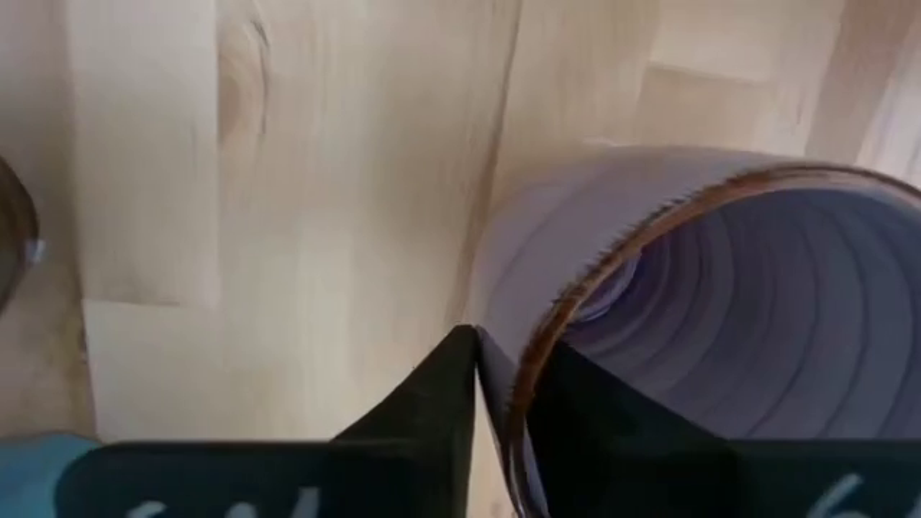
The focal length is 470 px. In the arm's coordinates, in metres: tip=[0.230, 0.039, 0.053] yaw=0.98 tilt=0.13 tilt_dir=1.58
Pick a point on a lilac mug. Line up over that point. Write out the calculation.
Lilac mug: pixel (720, 310)
Going straight down, the gripper lands at: (467, 259)
Error right in the image ≈ 0.068 m
Error up in the image ≈ -0.003 m
Image right, in the arm's axes = (cos(yaw), sin(yaw)) = (cos(0.98), sin(0.98)) = (0.557, 0.830)
Image up, in the arm's axes = (-sin(yaw), cos(yaw)) = (-0.830, 0.557)
Move = error right × image right + error up × image up = 0.068 × (0.557, 0.830) + (-0.003) × (-0.830, 0.557) = (0.040, 0.055) m
Target = tip + move = (0.230, 0.039) + (0.040, 0.055) = (0.270, 0.094) m
Length of the move = √(0.040² + 0.055²) = 0.068 m
Already lined up (within 0.02 m)? 0.068 ≥ 0.02, so no
